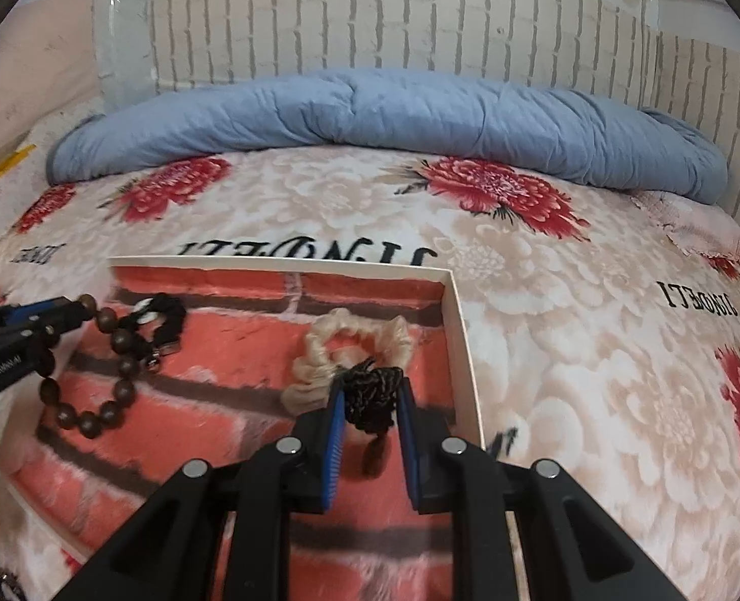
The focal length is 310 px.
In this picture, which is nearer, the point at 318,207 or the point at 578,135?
the point at 318,207

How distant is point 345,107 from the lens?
1.618 feet

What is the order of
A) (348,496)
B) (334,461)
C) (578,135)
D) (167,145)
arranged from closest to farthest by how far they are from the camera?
(334,461) < (348,496) < (578,135) < (167,145)

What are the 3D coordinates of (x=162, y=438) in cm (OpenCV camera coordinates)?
(-13.0, 8.6, 14.9)

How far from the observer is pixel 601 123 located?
0.44 meters

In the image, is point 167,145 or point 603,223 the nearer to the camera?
point 603,223

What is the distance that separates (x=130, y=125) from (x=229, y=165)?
0.38m

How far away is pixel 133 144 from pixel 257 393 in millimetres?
720

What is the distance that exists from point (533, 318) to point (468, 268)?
78 mm

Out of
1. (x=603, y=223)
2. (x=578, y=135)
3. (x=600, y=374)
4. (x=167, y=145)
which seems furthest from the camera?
(x=167, y=145)

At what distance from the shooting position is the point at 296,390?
169 millimetres

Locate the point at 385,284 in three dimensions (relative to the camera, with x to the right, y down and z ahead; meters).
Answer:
(0.012, -0.012, 0.235)

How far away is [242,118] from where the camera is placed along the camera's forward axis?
1.638 feet

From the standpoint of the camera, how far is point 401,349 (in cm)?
17.7

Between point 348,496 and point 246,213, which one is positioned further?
point 246,213

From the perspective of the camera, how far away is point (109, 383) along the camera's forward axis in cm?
16.9

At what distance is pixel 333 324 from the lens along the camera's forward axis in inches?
7.64

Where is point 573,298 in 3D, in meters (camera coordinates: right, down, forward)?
(0.190, -0.002, 0.246)

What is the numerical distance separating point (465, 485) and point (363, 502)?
105 mm

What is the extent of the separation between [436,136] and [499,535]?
0.57 meters

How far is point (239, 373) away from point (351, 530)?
12.1cm

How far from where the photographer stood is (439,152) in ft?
1.70

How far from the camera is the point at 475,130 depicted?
479 millimetres
